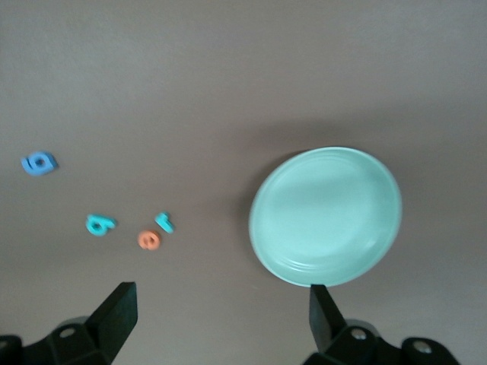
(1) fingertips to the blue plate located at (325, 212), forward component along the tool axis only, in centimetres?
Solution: around 23.4 centimetres
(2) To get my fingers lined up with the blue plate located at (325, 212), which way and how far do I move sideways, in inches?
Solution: right by 4.8 inches
